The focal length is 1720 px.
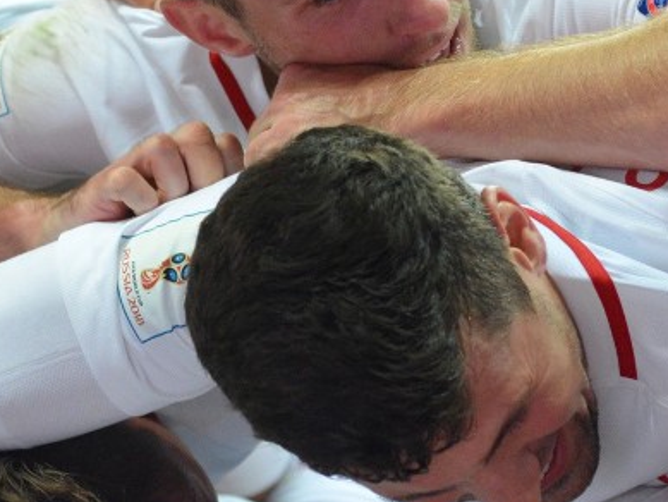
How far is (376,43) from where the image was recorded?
9.46 ft

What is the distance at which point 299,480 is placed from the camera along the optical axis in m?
4.06

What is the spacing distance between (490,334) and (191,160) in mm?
727

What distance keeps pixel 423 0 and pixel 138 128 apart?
2.21 ft

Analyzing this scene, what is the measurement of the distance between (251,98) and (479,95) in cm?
60

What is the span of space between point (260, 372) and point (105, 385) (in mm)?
438

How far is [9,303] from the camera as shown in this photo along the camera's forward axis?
2682 millimetres

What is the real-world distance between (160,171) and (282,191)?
0.58 metres

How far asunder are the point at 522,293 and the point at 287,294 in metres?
0.36

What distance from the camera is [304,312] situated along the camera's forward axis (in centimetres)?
227

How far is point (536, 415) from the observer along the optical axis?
246cm

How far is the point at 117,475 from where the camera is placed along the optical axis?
2889mm

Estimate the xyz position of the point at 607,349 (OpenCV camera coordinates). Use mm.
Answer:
(417, 150, 2644)

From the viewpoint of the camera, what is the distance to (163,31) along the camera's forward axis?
3274mm

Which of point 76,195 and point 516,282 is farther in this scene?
point 76,195

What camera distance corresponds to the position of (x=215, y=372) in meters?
2.36

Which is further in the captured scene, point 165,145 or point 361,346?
point 165,145

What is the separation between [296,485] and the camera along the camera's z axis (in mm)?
4052

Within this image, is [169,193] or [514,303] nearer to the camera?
[514,303]

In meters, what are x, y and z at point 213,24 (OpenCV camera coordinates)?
(-0.21, -0.40, 3.02)

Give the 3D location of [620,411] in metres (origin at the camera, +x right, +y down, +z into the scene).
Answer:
(0.45, 0.25, 2.70)
